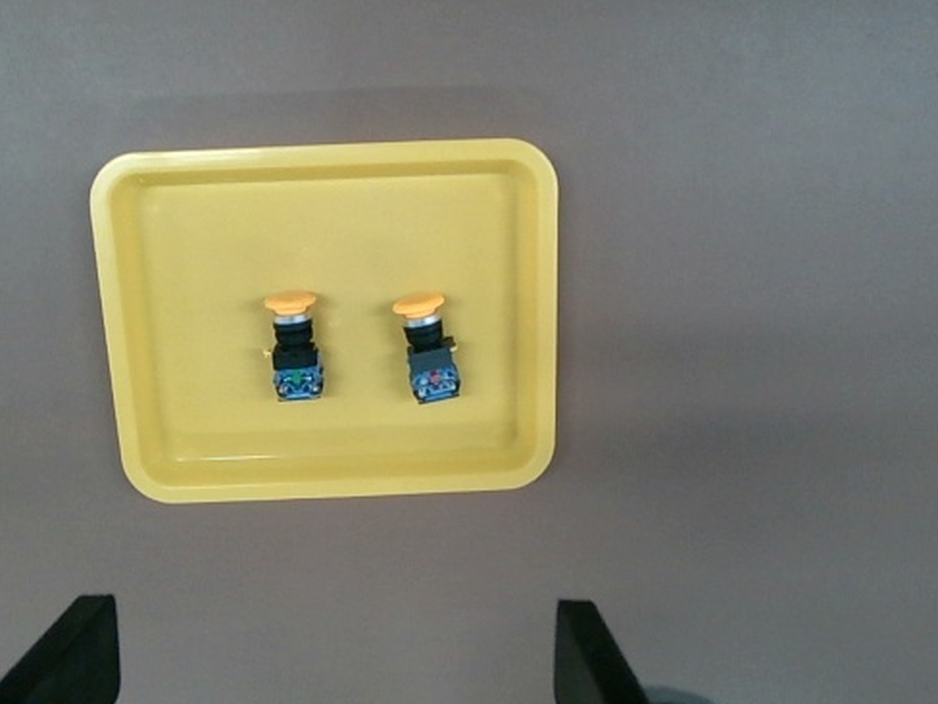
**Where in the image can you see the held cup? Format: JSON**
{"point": null}

